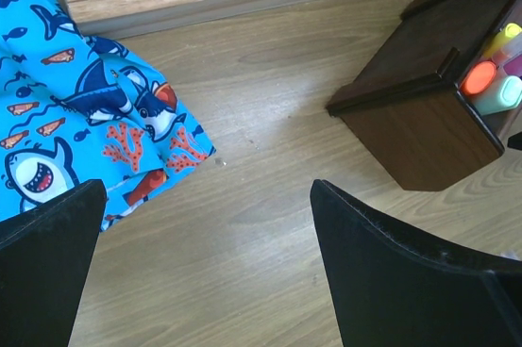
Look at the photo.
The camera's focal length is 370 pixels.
What's the fingertip-to-target distance if the target is the orange cap? No need to be exact. ~24 centimetres
What's the fingertip-to-target distance if the target is the blue shark-print cloth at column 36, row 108? No need to be exact. ~22 centimetres
What's the fingertip-to-target distance if the target is the dark wooden organizer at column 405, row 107? No need to be exact. ~24 centimetres
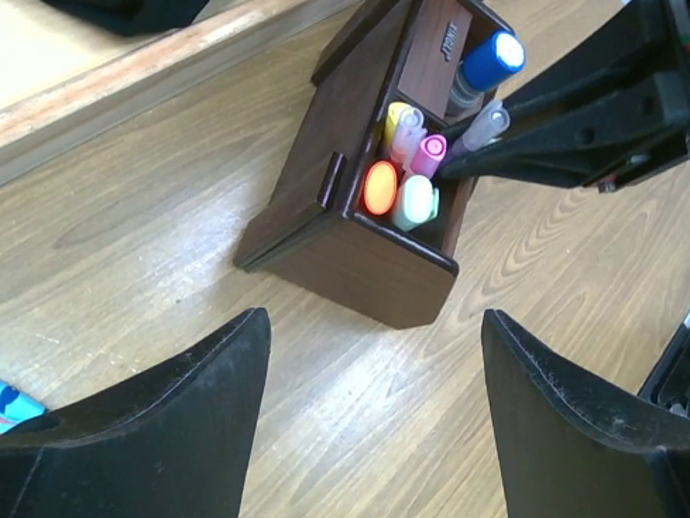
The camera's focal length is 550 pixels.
What's the fingertip-to-target distance if the target is the organizer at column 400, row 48? No need to be exact. ~20 centimetres
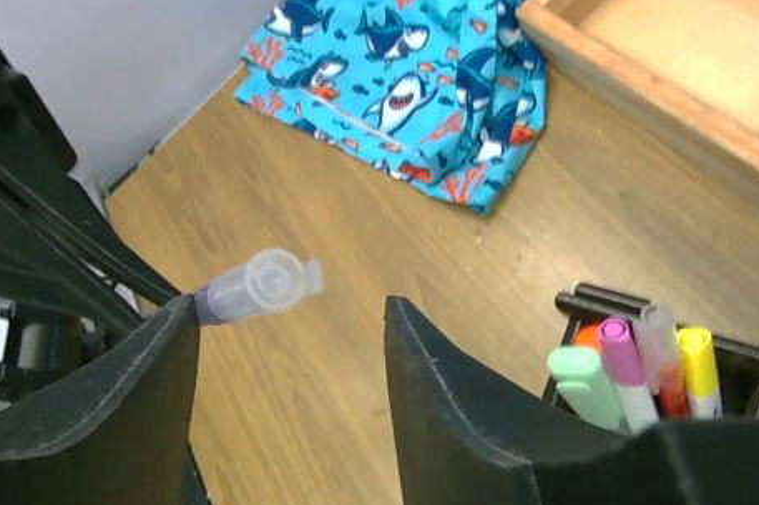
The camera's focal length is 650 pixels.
What's the fingertip-to-target distance if the target is the pale green marker? No need to be exact. ~17 centimetres
